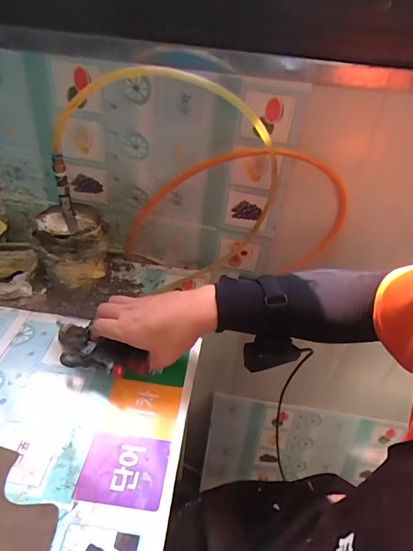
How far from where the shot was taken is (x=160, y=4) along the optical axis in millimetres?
533

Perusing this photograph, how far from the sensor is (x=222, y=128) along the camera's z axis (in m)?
0.510

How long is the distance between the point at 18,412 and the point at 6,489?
86 mm

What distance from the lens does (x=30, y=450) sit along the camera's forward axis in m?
0.401

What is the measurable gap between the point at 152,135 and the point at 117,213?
0.491ft

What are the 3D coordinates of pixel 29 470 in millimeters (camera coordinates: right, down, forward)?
(-181, 200, 383)

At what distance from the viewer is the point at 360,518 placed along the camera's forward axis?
313 mm

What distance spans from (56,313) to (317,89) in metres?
0.468

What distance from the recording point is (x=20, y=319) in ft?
1.770

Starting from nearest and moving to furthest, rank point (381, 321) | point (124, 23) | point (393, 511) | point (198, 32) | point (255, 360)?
point (393, 511) → point (381, 321) → point (255, 360) → point (198, 32) → point (124, 23)

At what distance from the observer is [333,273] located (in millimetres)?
449

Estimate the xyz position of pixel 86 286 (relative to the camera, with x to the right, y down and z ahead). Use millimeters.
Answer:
(-181, 16, 564)

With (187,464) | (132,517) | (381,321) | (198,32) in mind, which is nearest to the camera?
(132,517)

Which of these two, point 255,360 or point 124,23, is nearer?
point 255,360

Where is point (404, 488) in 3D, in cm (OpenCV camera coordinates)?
(14.2, 15.3, 26.9)

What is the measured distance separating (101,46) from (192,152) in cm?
17.4

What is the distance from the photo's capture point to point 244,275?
2.167 feet

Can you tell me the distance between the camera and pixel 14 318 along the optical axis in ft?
1.769

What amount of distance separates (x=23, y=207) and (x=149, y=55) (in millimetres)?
333

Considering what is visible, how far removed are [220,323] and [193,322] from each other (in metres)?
0.032

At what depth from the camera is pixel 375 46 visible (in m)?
0.409

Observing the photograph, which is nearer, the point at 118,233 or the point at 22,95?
the point at 22,95

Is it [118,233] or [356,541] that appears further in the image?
[118,233]
